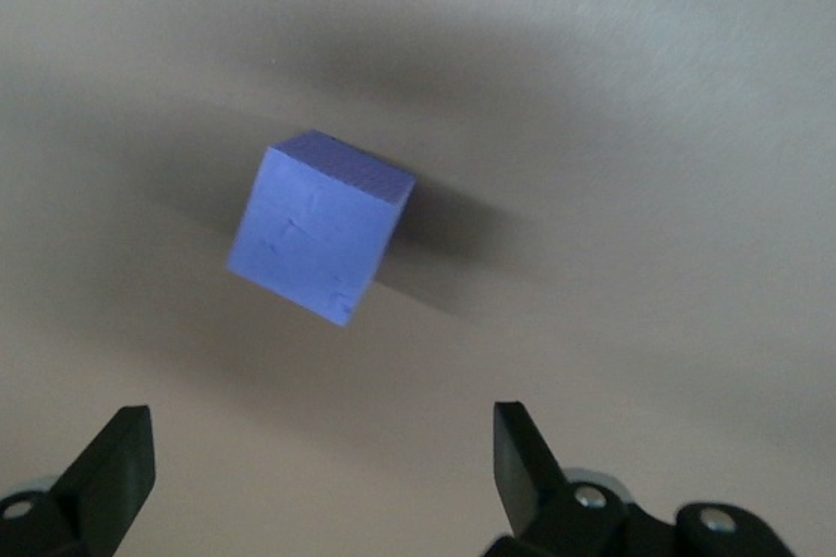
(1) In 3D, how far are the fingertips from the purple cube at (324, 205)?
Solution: Approximately 10.1 centimetres.
